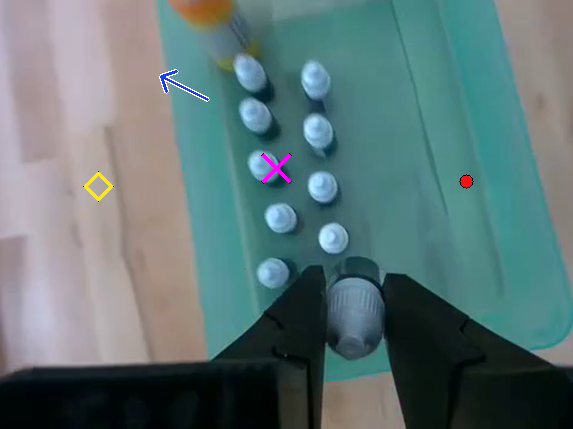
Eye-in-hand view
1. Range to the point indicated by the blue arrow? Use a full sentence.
The distance between the lens and the point indicated by the blue arrow is 30.5 cm.
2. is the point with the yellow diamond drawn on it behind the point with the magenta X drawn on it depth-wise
yes
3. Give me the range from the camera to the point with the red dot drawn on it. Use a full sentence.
The point with the red dot drawn on it sits 25.0 cm from the camera.
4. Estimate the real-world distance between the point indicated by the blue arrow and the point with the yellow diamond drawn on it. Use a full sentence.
Measured point to point, the point indicated by the blue arrow and the point with the yellow diamond drawn on it are 9.7 cm apart.
